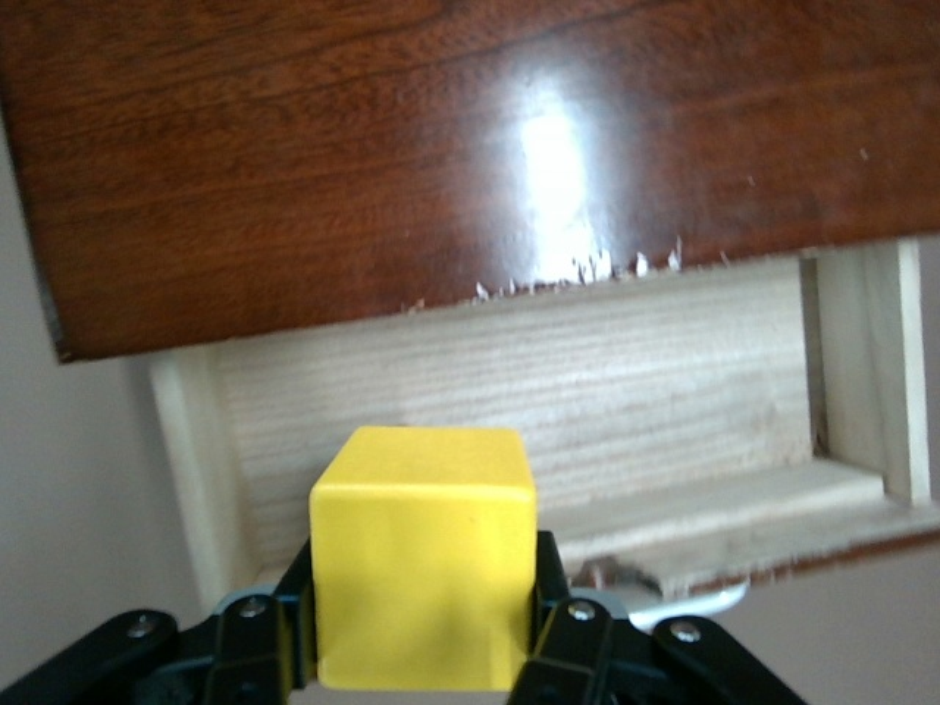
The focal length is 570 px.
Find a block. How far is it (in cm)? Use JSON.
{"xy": [423, 555], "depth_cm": 12.4}
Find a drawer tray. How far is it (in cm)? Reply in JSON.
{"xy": [588, 397], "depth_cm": 28.6}
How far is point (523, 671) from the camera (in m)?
0.091
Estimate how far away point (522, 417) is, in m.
0.283
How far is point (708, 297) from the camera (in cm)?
28.9
